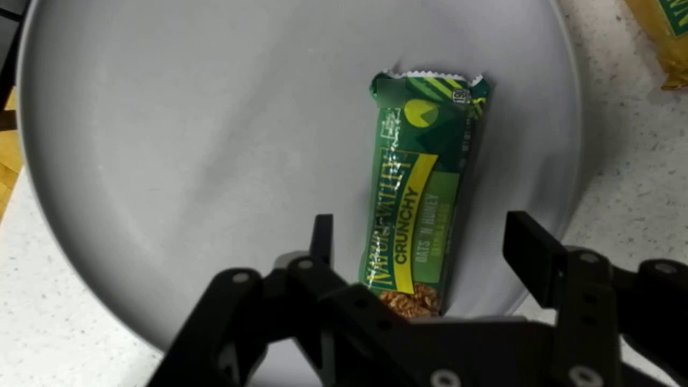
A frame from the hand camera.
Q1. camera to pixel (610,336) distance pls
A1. ~78 millimeters

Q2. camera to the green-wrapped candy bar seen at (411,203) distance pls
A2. ~171 millimeters

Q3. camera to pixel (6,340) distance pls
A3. ~252 millimeters

